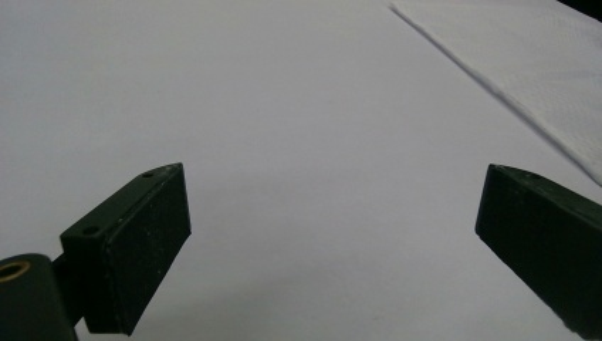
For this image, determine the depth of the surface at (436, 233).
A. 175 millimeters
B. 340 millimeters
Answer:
A
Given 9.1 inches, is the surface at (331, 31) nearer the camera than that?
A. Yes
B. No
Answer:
B
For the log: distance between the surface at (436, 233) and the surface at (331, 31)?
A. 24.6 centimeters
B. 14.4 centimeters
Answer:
A
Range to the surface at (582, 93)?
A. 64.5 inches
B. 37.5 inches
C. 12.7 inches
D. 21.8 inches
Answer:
C
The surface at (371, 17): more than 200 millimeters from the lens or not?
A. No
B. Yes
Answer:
B
